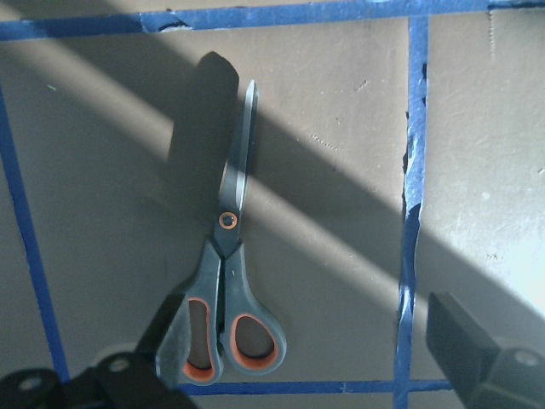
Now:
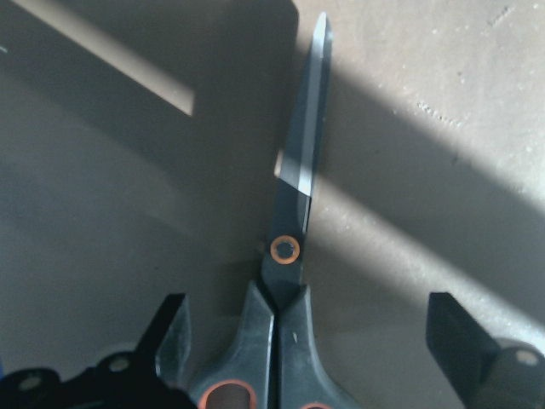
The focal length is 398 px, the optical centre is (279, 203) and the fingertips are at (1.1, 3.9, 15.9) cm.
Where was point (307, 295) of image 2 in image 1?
[242, 248]
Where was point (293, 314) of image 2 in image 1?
[232, 259]
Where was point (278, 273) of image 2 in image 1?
[224, 234]
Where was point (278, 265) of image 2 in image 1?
[224, 229]
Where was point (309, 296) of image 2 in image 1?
[243, 249]
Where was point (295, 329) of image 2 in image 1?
[234, 268]
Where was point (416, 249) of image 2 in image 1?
[311, 223]
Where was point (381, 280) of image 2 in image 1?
[288, 241]
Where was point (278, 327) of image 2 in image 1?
[223, 267]
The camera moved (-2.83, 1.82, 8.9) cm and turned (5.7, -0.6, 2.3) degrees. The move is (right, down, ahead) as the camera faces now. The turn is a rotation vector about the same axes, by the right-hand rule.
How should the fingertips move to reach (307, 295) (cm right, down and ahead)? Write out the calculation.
Same point in image 1: (242, 248)
Lens distortion: small
Without the rotation = (242, 248) rotated by (-5.7, 0.6, -2.3) degrees = (248, 290)
Shift in x = 248 - 307 = -59 px
Pixels from centre = 248 - 279 = -31 px
Depth = (focal length * move right - pixels from centre * move ahead) / shift = (398 * (-2.83) - (-31) * 8.9) / (-59) = (-1126.34 - (-275.9)) / (-59) = -850.44 / (-59) = 14.4 cm
Right of the camera = (x - centre x) * depth / focal length = (307 - 279) * 14.4 / 398 = 1.0 cm
Down from the camera = (y - centre y) * depth / focal length = (295 - 203) * 14.4 / 398 = 3.3 cm
From the fingertips = (right, down, depth) - fingertips = (1.0, 3.3, 14.4) - (1.1, 3.9, 15.9) = (-0.1, -0.6, -1.5) cm
If I closed now, would that point be between the fingertips? yes
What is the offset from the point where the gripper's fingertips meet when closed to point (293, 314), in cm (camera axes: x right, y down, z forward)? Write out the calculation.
Same point in image 1: (232, 259)
Lens distortion: small
Without the rotation = (232, 259) rotated by (-5.7, 0.6, -2.3) degrees = (238, 302)
Shift in x = 238 - 293 = -55 px
Pixels from centre = 238 - 279 = -41 px
Depth = (focal length * move right - pixels from centre * move ahead) / shift = (398 * (-2.83) - (-41) * 8.9) / (-55) = (-1126.34 - (-364.9)) / (-55) = -761.44 / (-55) = 13.8 cm
Right of the camera = (x - centre x) * depth / focal length = (293 - 279) * 13.8 / 398 = 0.5 cm
Down from the camera = (y - centre y) * depth / focal length = (314 - 203) * 13.8 / 398 = 3.8 cm
From the fingertips = (right, down, depth) - fingertips = (0.5, 3.8, 13.8) - (1.1, 3.9, 15.9) = (-0.6, -0.1, -2.1) cm
If I closed now, would that point be between the fingertips? yes
